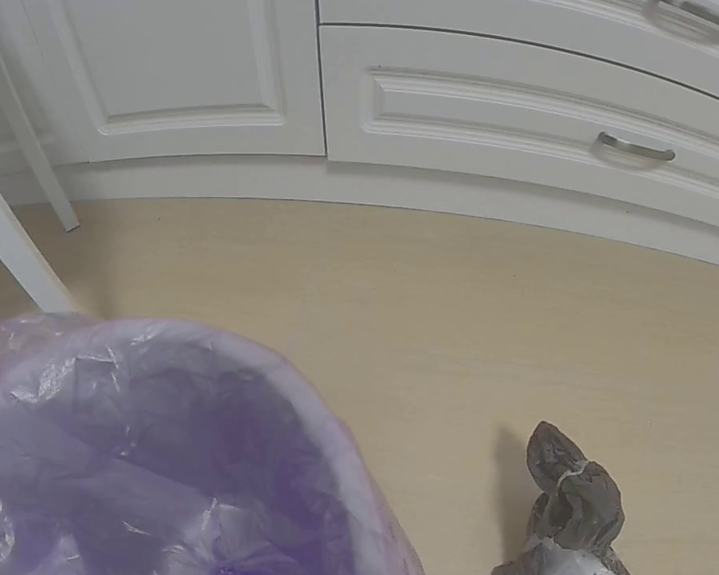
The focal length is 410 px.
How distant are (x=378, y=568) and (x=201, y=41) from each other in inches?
22.54

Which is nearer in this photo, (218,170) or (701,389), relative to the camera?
(701,389)

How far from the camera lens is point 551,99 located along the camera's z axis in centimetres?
45.7

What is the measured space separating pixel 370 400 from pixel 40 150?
61.4cm

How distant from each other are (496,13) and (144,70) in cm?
43.5

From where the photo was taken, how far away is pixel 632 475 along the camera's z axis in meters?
0.344

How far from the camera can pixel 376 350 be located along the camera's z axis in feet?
1.512

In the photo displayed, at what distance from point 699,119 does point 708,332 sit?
291 mm

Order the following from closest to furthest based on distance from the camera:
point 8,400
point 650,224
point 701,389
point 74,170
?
1. point 8,400
2. point 701,389
3. point 650,224
4. point 74,170

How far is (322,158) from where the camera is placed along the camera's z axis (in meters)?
0.590

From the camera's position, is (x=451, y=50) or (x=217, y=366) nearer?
(x=217, y=366)

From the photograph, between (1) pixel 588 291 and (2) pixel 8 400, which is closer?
(2) pixel 8 400

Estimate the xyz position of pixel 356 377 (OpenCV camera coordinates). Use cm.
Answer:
(-0.4, 9.6, 43.8)

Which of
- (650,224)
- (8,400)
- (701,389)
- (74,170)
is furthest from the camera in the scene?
(74,170)

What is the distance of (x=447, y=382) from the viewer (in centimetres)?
43.0

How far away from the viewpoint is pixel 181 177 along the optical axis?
0.645m

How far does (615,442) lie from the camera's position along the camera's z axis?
371 mm

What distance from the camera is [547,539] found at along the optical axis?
26.5cm

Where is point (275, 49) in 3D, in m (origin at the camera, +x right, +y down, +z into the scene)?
(-0.101, -0.288, 0.477)

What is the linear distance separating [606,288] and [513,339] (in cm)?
18.3

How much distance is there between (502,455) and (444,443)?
60mm

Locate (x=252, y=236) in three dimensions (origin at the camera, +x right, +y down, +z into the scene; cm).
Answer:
(-15.5, -7.6, 60.2)

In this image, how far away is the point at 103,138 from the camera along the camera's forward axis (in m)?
0.585
